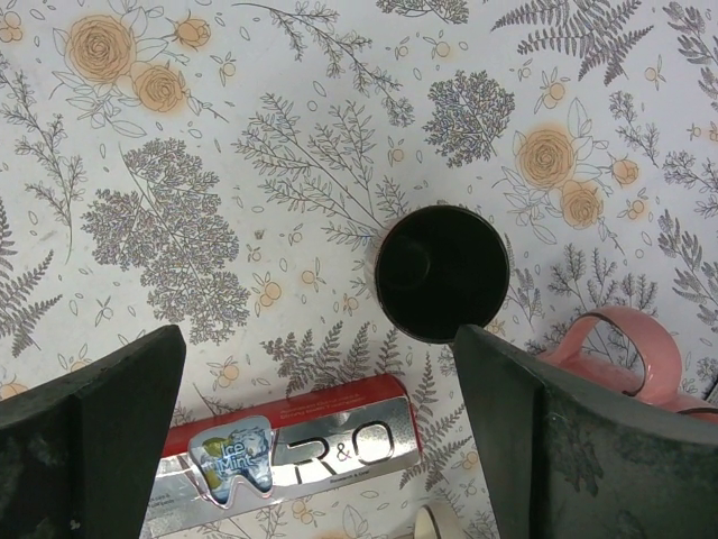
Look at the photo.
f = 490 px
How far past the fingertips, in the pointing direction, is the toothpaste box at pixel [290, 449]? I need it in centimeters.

I'd say 2.1 cm.

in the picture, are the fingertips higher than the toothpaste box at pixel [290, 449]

Yes.

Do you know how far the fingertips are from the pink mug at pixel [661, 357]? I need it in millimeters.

Something like 174 mm.

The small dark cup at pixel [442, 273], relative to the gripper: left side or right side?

Confirmed: right.

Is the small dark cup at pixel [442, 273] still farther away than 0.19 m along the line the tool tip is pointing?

no

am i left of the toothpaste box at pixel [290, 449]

no

